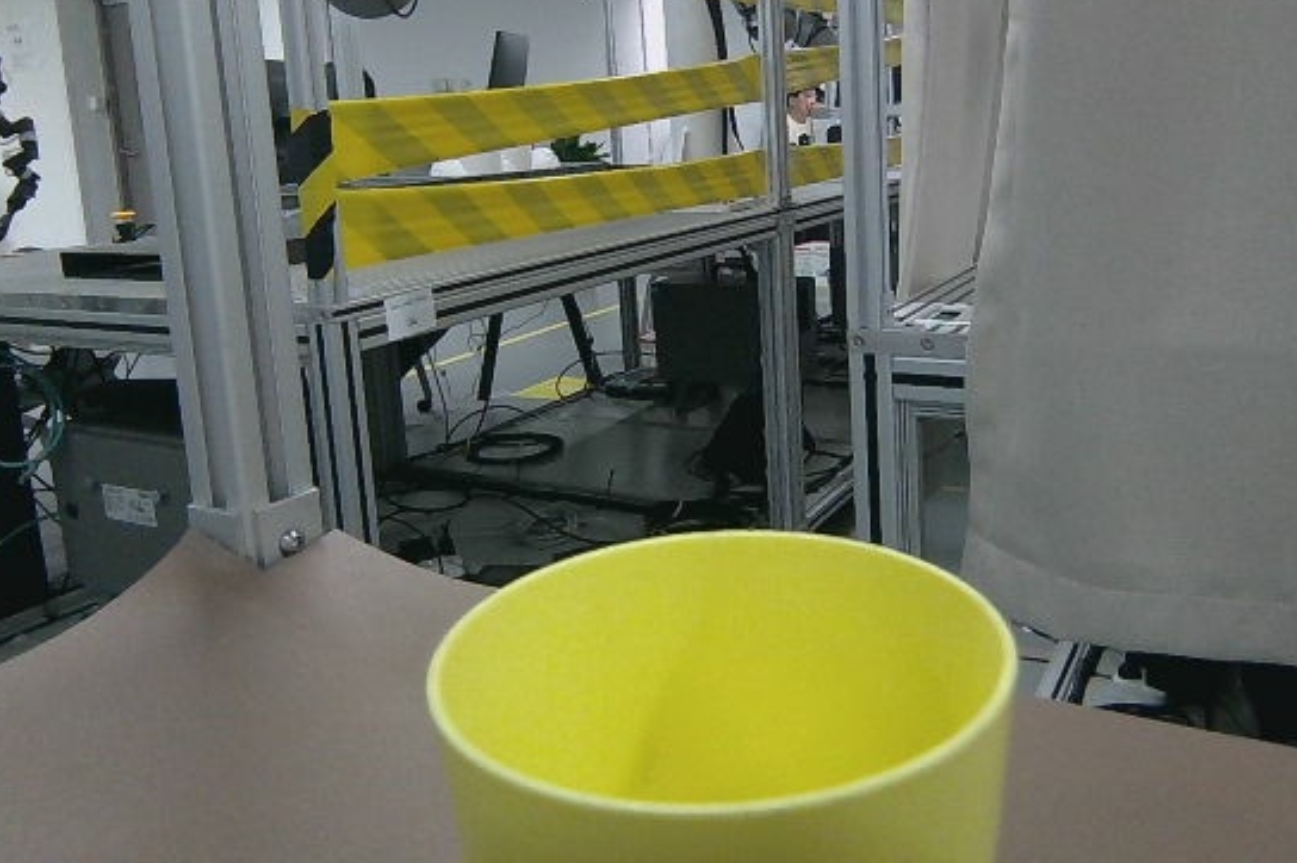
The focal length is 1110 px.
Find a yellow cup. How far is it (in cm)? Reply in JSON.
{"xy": [699, 697], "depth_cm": 16.1}
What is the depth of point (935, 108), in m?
1.09
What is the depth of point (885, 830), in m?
0.12
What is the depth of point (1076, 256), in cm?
83.9
